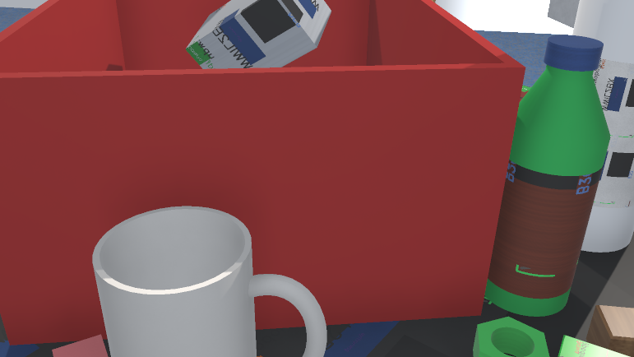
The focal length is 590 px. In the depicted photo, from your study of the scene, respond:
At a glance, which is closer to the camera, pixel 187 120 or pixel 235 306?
pixel 235 306

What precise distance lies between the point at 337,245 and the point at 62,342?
181mm

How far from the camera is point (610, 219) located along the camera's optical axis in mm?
447

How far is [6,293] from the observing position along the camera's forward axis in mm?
346

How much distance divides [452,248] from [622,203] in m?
0.164

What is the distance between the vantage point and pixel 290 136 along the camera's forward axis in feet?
1.046

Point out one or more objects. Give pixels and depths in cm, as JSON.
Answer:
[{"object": "bottle", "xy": [550, 182], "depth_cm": 34.8}, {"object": "block", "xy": [627, 332], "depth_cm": 34.0}, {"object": "mug", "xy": [198, 314], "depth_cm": 25.4}, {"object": "nut", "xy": [511, 344], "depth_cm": 35.9}]

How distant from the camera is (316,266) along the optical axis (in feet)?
1.184

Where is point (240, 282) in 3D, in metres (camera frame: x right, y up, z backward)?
(-0.034, -0.047, -0.266)

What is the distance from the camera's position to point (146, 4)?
65.3 centimetres

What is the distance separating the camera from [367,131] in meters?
0.322

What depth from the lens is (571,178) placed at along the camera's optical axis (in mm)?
345

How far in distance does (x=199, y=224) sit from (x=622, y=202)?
318 millimetres

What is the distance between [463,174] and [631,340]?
0.436 feet

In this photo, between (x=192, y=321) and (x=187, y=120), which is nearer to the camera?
(x=192, y=321)

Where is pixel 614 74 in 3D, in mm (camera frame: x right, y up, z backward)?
(202, 71, -401)

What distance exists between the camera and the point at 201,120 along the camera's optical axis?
30.9 centimetres
